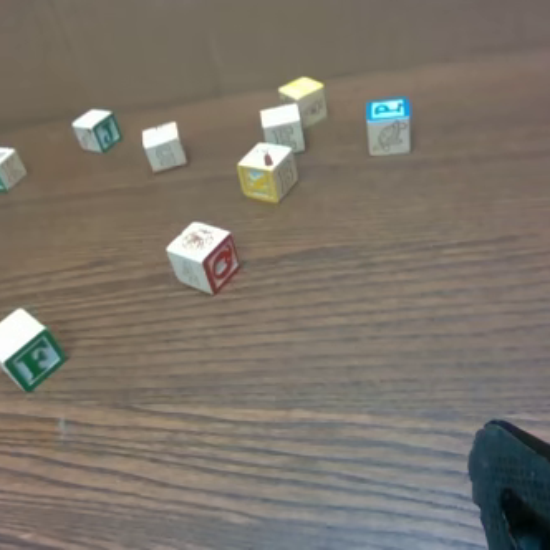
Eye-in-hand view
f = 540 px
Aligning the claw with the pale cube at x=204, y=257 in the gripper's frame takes 0.8 centimeters left and 6.5 centimeters down.
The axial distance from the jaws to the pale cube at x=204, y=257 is 21.4 centimeters.
